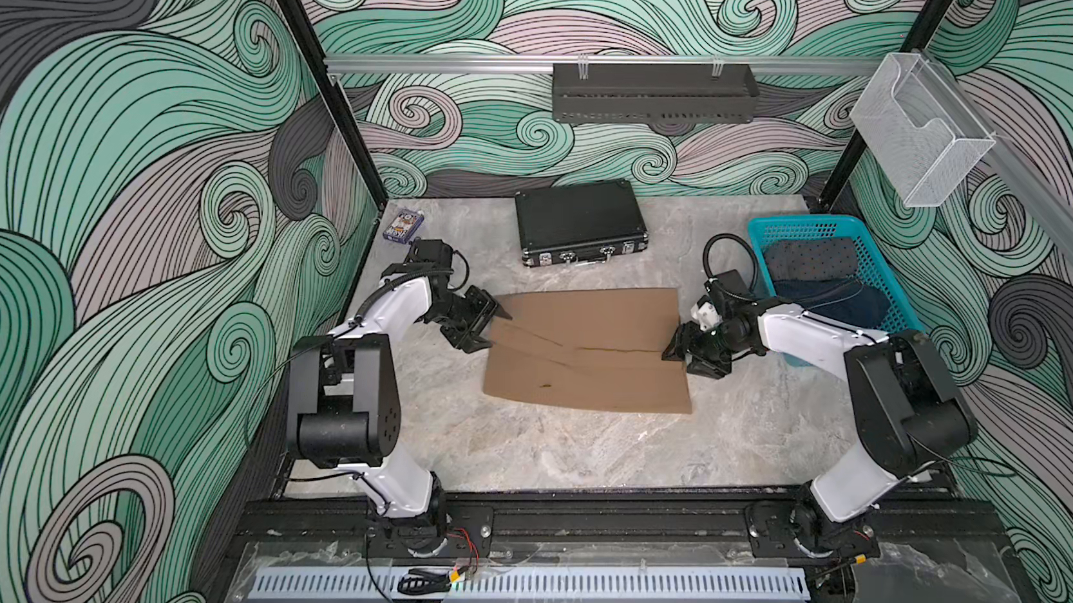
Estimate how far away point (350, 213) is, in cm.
113.3
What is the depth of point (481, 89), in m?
1.050
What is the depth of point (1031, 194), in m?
0.681
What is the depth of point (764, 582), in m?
0.714
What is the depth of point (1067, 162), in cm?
66.0
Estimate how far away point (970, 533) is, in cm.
75.8
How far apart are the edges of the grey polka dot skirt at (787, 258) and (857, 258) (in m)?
0.151
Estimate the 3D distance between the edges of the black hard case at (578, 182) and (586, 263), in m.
0.225
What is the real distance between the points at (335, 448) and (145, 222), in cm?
41.8
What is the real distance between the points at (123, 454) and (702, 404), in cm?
85.5
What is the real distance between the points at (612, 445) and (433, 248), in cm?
46.9
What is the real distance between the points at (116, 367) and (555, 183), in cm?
89.0
